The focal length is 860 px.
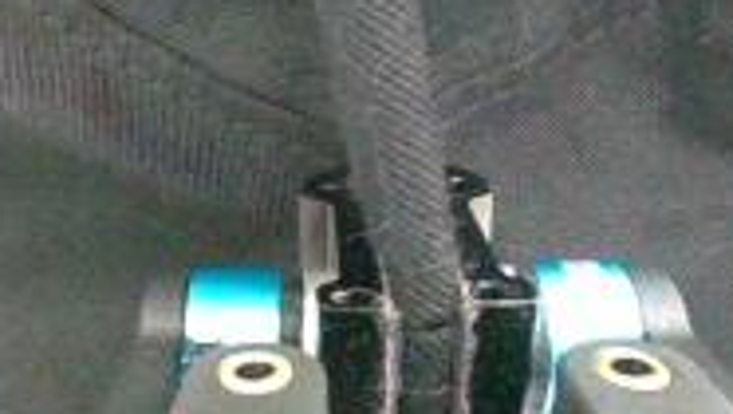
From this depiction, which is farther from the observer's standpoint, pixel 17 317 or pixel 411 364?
pixel 17 317

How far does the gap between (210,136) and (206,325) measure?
0.06 meters

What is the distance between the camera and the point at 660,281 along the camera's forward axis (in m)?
0.09

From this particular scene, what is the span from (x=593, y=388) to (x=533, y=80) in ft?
0.31

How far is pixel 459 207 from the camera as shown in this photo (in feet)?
0.33

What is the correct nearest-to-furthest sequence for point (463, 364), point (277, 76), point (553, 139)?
1. point (463, 364)
2. point (277, 76)
3. point (553, 139)

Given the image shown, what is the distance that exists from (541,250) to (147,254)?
2.86 inches

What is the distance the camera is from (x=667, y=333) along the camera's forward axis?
0.282 feet

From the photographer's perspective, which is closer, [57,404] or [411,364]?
[411,364]

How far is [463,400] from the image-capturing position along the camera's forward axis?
0.286 feet

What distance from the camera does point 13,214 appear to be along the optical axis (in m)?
0.15

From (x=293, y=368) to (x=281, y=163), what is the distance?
69mm

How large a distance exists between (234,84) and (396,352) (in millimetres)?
63

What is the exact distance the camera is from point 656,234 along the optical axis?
0.17 m

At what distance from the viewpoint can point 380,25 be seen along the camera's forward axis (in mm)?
85

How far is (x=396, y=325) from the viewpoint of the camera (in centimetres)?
8.5

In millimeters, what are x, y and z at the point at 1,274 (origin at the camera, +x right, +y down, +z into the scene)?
(-66, 12, 151)

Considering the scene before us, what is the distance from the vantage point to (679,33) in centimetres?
16.2

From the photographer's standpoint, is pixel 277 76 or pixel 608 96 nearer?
pixel 277 76

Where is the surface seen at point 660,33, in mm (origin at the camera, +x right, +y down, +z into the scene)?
(54, -32, 163)

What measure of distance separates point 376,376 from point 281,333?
0.01 metres

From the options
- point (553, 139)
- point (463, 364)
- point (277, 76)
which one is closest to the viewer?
point (463, 364)

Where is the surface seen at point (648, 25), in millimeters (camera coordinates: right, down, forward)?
(51, -33, 162)
